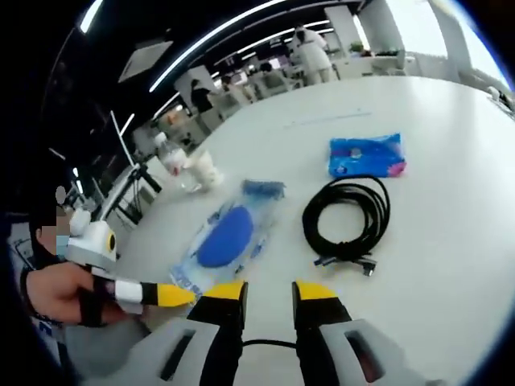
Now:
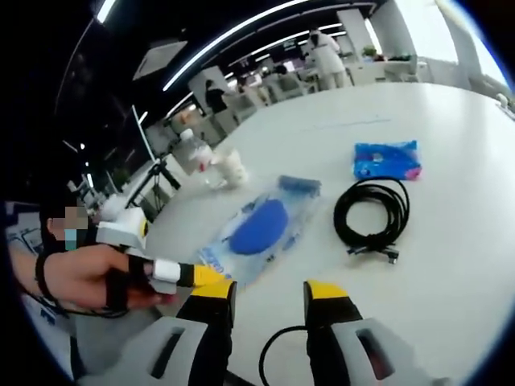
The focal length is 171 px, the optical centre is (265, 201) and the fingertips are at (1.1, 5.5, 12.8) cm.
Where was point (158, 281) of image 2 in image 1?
[121, 301]
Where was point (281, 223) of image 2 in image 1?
[246, 232]
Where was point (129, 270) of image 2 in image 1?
[94, 290]
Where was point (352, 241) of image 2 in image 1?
[322, 250]
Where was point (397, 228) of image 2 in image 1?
[375, 233]
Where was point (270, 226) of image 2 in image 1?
[235, 235]
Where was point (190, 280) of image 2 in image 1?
[154, 299]
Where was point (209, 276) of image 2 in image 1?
[173, 293]
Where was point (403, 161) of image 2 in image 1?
[385, 156]
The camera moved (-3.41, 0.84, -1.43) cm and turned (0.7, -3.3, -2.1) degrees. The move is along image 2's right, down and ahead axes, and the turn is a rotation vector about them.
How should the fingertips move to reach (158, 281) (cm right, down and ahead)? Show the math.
Same point in image 1: (121, 301)
Lens distortion: too large to triangulate
Depth by eye ≈ 15.1 cm
Right of the camera ≈ -12.2 cm
Down from the camera ≈ 9.1 cm
Offset = (right, down, depth) - fingertips = (-12.2, 9.1, 15.1) - (1.1, 5.5, 12.8) = (-13.3, 3.6, 2.3) cm
Is that point where the fingertips would close? no
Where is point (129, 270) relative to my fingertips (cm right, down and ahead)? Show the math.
Same point in image 1: (94, 290)
Lens distortion: too large to triangulate
Depth by eye ≈ 14.7 cm
Right of the camera ≈ -16.5 cm
Down from the camera ≈ 8.5 cm
Offset = (right, down, depth) - fingertips = (-16.5, 8.5, 14.7) - (1.1, 5.5, 12.8) = (-17.6, 3.0, 1.9) cm
Is that point where the fingertips would close? no
